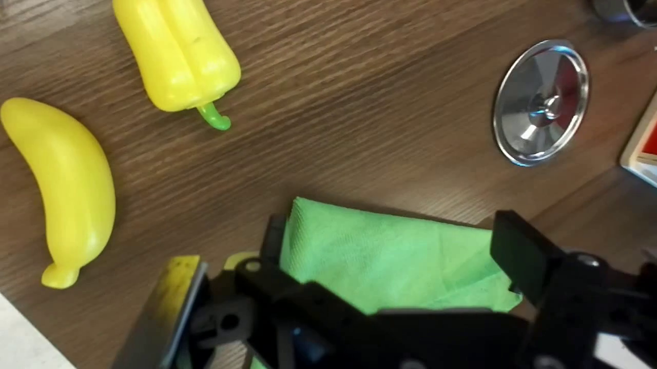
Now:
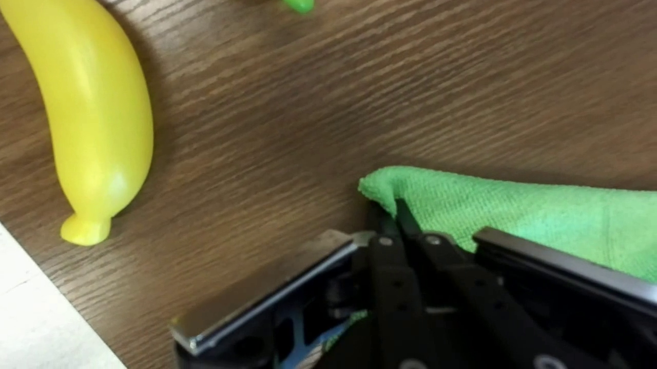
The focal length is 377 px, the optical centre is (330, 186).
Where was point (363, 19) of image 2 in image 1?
[263, 123]
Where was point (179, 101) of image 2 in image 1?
[133, 179]
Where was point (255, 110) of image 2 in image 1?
[189, 183]
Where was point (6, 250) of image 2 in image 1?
out of view
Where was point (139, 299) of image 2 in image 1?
[97, 322]
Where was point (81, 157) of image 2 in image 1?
[64, 227]
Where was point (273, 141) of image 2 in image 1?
[202, 203]
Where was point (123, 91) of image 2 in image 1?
[94, 179]
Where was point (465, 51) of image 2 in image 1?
[330, 141]
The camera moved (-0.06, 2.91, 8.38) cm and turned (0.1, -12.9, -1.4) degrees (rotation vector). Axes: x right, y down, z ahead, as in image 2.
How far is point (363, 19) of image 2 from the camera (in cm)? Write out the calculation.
Same point in image 1: (263, 123)
Lens distortion: small
Without the rotation = (263, 123) rotated by (-0.1, 12.9, 1.4) degrees = (350, 124)
Shift in y = 124 - 19 = 105 px
Pixels from centre = 124 - 186 = -62 px
Depth = (focal length × move down - pixels from centre × move ahead) / shift = (377 × 2.91 - (-62) × 8.38) / 105 = (1097.07 - (-519.56)) / 105 = 1616.63 / 105 = 15.4 cm
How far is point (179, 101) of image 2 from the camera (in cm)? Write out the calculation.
Same point in image 1: (133, 179)
Lens distortion: small
Without the rotation = (133, 179) rotated by (-0.1, 12.9, 1.4) degrees = (231, 177)
Shift in y = 177 - 101 = 76 px
Pixels from centre = 177 - 186 = -9 px
Depth = (focal length × move down - pixels from centre × move ahead) / shift = (377 × 2.91 - (-9) × 8.38) / 76 = (1097.07 - (-75.42)) / 76 = 1172.49 / 76 = 15.4 cm
